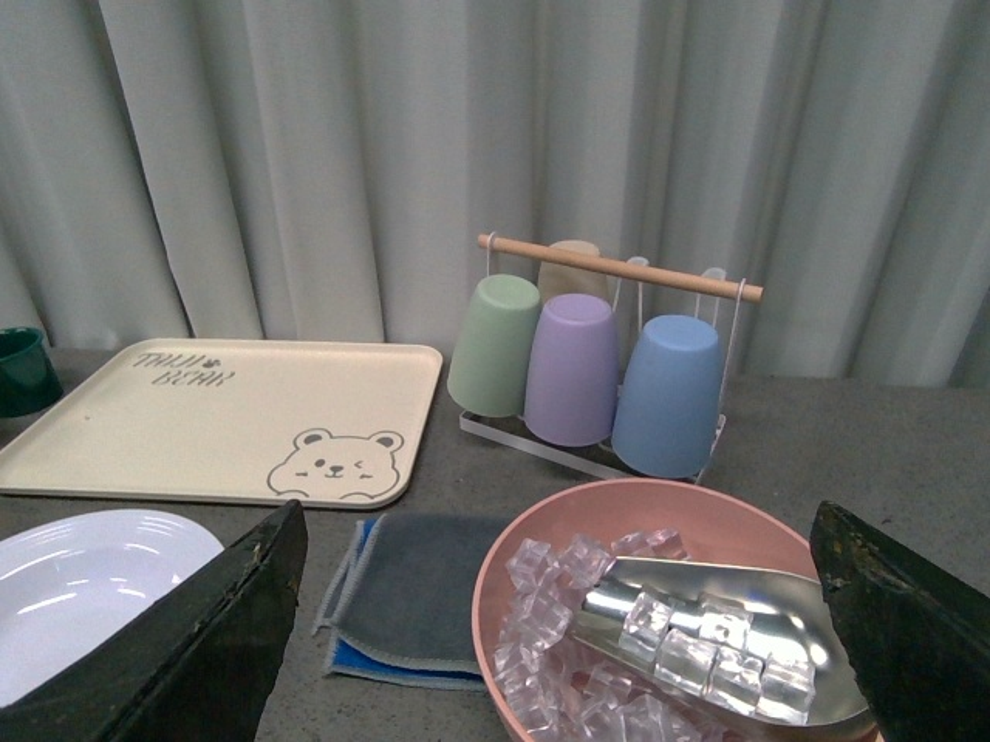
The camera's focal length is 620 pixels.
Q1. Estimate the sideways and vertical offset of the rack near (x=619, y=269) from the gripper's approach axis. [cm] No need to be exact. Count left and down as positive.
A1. -10, 11

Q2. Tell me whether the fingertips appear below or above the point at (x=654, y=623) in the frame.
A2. above

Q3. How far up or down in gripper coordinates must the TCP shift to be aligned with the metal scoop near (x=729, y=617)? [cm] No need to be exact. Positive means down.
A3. 19

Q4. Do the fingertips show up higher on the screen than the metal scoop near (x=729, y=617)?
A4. yes

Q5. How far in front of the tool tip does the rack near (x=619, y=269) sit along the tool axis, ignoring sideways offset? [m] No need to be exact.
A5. 0.42

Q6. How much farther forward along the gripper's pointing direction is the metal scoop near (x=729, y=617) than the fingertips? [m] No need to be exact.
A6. 0.13

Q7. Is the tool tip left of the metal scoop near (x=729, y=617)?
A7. yes

